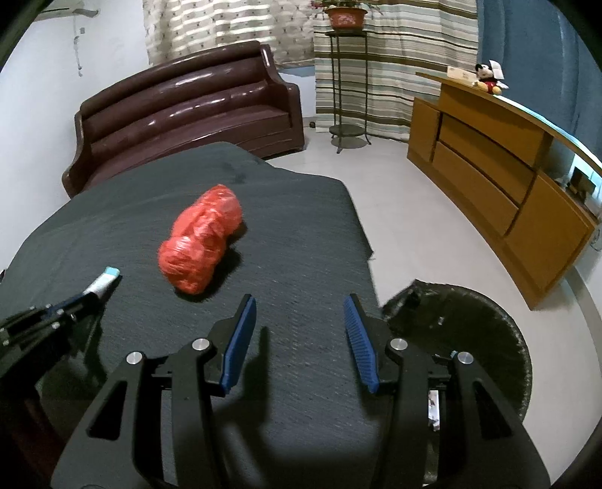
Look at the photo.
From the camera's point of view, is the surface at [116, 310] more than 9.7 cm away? Yes
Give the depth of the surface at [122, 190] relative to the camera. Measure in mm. 328
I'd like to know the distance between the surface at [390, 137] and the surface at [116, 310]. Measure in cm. 206.4
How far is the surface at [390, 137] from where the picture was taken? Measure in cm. 172.5
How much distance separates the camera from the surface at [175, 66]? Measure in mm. 1249
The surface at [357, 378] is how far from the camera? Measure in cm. 10.6
